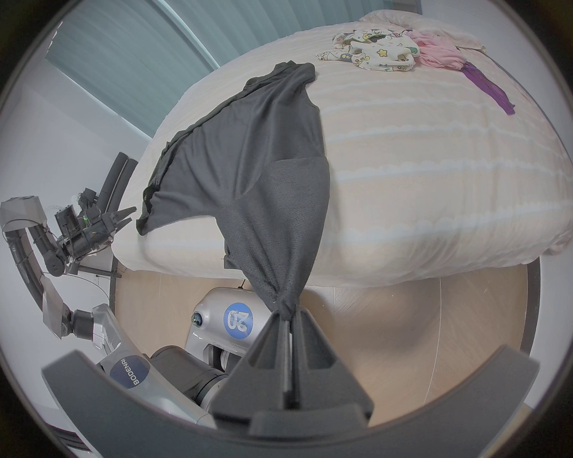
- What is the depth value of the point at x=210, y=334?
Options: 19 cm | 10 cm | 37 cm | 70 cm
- 37 cm
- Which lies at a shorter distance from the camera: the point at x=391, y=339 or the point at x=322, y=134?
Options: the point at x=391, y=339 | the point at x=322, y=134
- the point at x=322, y=134
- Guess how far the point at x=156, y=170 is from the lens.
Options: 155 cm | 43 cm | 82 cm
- 43 cm
